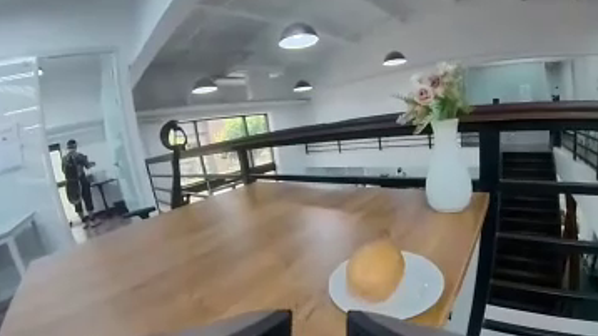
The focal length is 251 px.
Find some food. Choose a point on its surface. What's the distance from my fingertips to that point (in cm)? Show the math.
Where the fingertips would meet: pixel (301, 308), depth ≈ 10.7 cm
Food: pixel (376, 268), depth ≈ 29.3 cm
Forward = object depth − fingertip depth = 29.3 − 10.7 = 18.6 cm
Right of the fingertips ≈ 7.9 cm
Down from the fingertips ≈ 4.2 cm
Total distance = √(forward² + right² + down²) = √(18.6² + 7.9² + 4.2²) = 20.6 cm
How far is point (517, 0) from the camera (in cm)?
334.1
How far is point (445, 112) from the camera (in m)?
0.464
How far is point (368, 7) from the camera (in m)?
4.367
